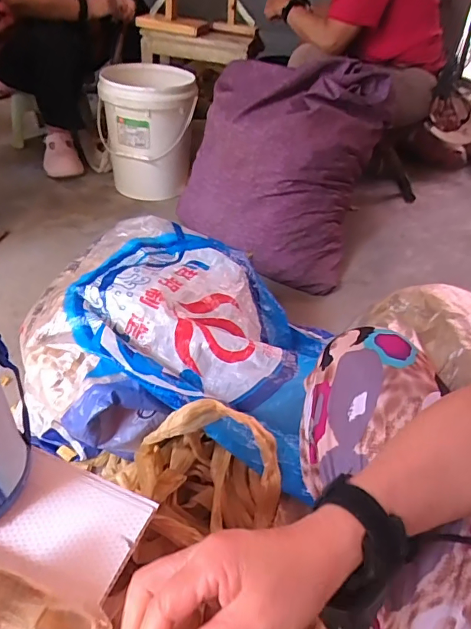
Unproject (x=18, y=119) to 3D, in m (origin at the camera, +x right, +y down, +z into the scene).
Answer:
(-0.756, -0.678, 1.624)

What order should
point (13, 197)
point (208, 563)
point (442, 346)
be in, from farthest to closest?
point (13, 197)
point (442, 346)
point (208, 563)

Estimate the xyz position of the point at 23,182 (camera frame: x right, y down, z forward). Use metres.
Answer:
(-0.735, -0.455, 1.617)

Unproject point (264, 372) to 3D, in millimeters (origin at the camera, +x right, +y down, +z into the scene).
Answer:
(43, 87, 701)

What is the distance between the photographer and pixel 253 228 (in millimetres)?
1183

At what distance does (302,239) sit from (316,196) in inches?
4.57

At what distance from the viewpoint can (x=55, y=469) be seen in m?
0.380

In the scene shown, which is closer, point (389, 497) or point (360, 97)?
point (389, 497)

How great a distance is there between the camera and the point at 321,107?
1120 millimetres

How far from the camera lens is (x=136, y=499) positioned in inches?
14.59

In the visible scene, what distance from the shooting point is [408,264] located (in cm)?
140.6

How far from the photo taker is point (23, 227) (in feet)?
4.446

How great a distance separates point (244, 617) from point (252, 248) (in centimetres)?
99.3

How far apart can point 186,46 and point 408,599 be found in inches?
62.19

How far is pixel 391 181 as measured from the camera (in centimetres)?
191.9

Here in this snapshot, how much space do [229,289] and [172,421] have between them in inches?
11.24

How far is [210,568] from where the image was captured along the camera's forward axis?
0.258 m

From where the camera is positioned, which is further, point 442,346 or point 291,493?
point 442,346

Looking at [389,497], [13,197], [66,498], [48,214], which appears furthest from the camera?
[13,197]

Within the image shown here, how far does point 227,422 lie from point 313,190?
2.474ft

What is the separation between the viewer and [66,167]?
154.6 centimetres

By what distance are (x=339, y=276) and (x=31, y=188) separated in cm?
109.0

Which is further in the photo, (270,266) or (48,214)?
(48,214)
